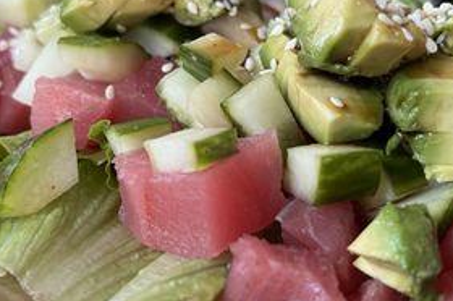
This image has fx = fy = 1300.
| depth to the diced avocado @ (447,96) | 22.8 centimeters |
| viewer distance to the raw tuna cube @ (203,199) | 22.7 centimeters |
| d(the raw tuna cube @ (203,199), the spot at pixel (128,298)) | 2.1 centimeters |
